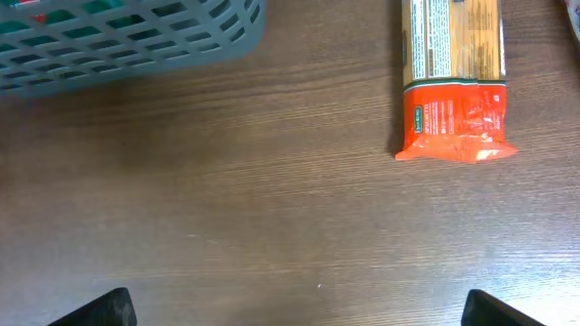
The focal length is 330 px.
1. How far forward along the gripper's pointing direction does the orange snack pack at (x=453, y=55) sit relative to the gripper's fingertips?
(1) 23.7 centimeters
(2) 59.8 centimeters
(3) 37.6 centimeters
1
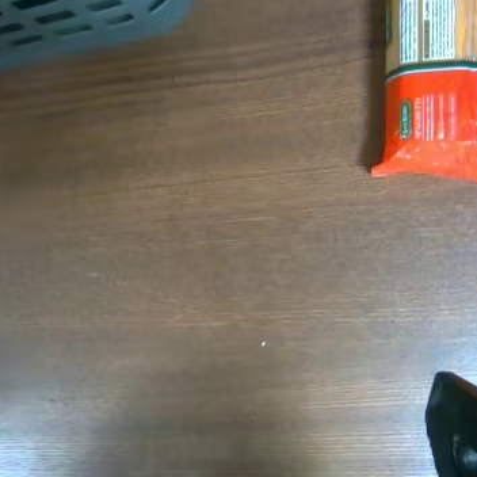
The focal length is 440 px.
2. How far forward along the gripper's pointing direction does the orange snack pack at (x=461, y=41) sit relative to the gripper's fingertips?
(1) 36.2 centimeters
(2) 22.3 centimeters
2
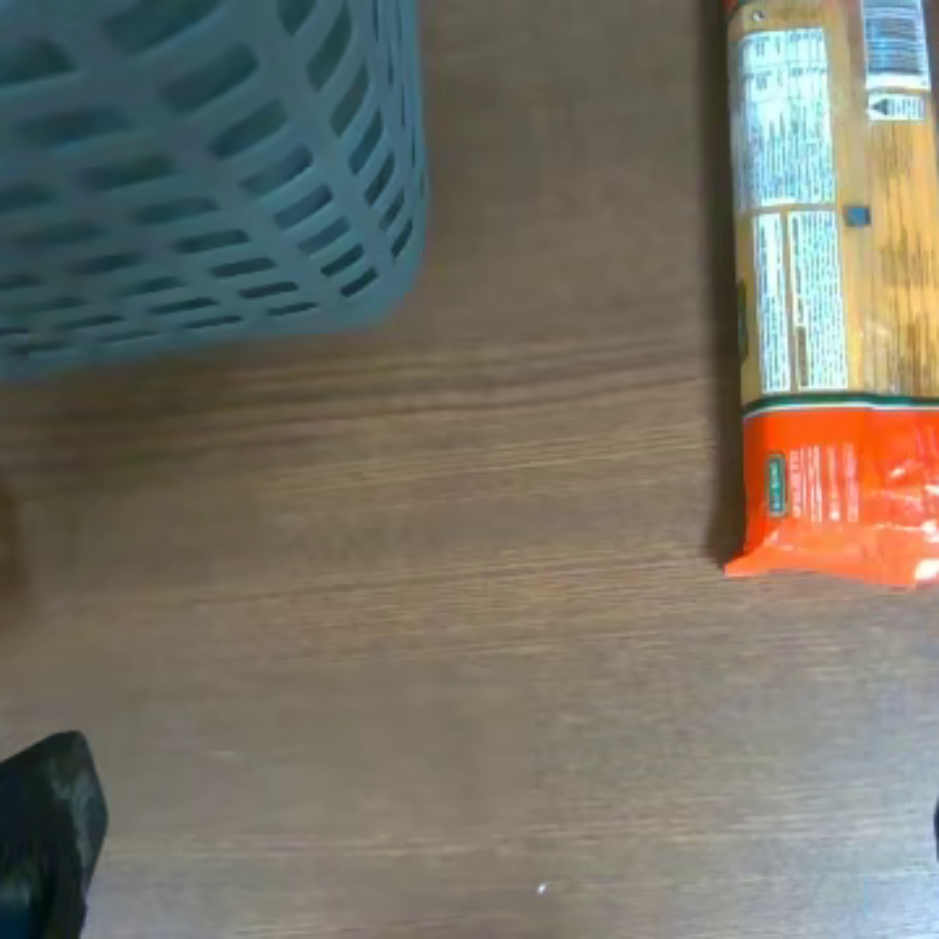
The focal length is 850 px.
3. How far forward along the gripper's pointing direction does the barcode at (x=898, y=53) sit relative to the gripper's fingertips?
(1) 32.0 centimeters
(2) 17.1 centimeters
1
